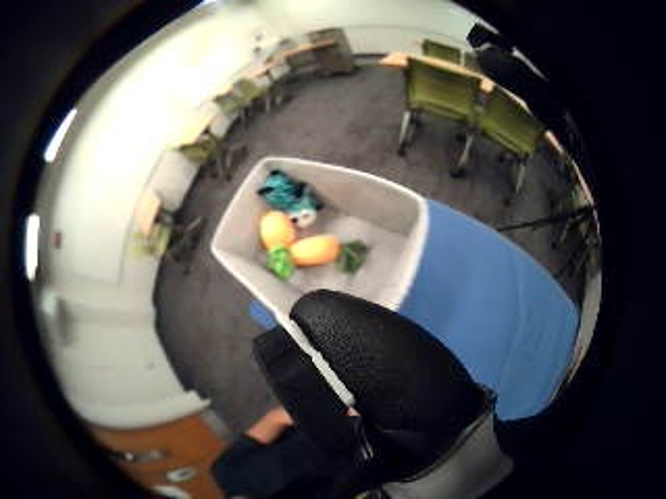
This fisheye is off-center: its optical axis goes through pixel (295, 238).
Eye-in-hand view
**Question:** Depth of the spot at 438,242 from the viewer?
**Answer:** 11.7 in

